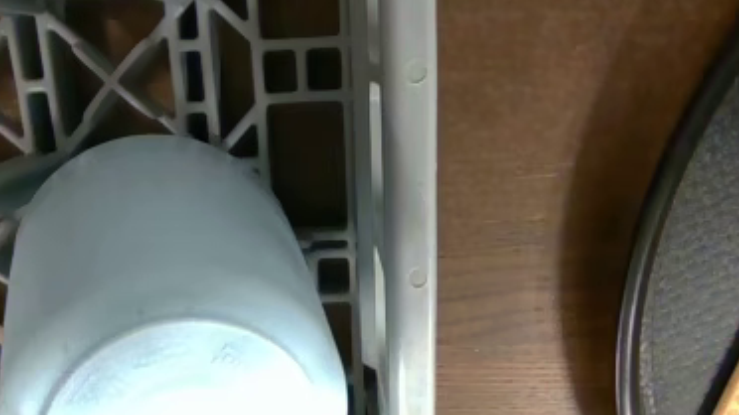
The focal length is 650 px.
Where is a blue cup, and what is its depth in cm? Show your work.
Position in the image: (173, 370)
Endpoints: (2, 354), (338, 354)
Span in pixels = 338 - 2 = 336 px
Real span ≈ 6.5 cm
Distance from the camera = focal length * real span / span in pixels = 650 * 6.5 / 336 = 12.6 cm
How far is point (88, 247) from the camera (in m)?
0.130
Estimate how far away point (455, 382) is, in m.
0.248
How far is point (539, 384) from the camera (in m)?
0.247
